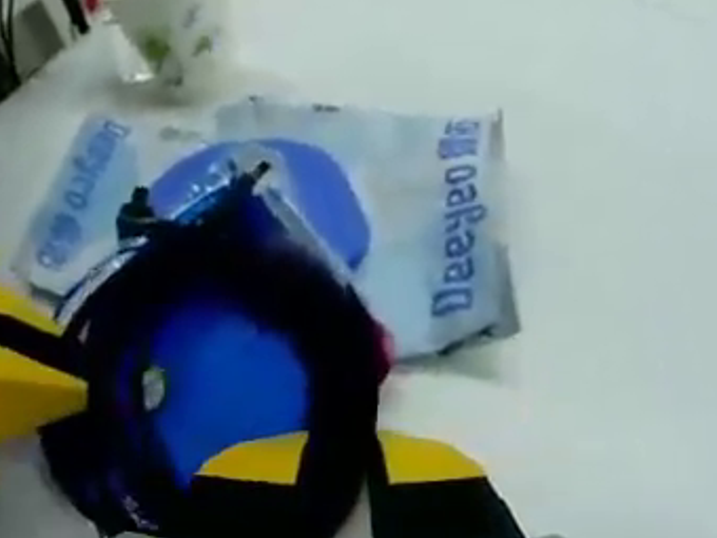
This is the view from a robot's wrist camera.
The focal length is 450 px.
point (568, 378) depth from viewpoint (m): 0.134
camera range to point (538, 209) (m): 0.172
sensor-to-point (667, 188) distance (m): 0.169
measured depth of point (386, 60) (m): 0.244
measured distance point (285, 256) to point (386, 60) (m): 0.169
point (365, 207) depth estimate (m): 0.171
how much farther point (209, 114) is than point (285, 256) (m): 0.085
